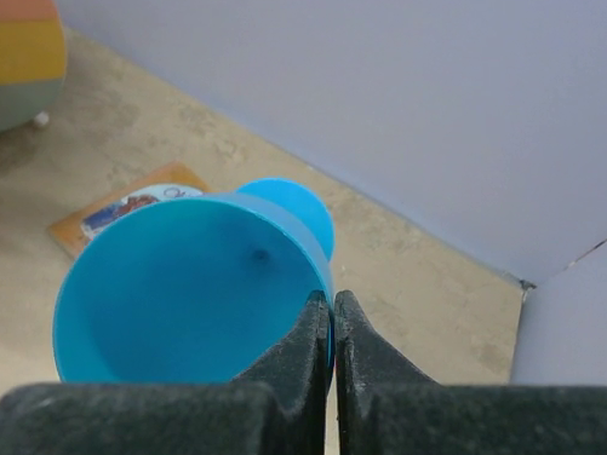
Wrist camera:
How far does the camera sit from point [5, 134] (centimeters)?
Approx. 64.2 cm

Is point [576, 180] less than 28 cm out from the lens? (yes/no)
No

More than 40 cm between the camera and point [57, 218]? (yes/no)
Yes

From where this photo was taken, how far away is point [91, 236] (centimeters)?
Approx. 58.8 cm

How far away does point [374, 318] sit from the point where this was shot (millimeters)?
Approx. 645 mm

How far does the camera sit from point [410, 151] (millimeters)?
Approx. 709 mm

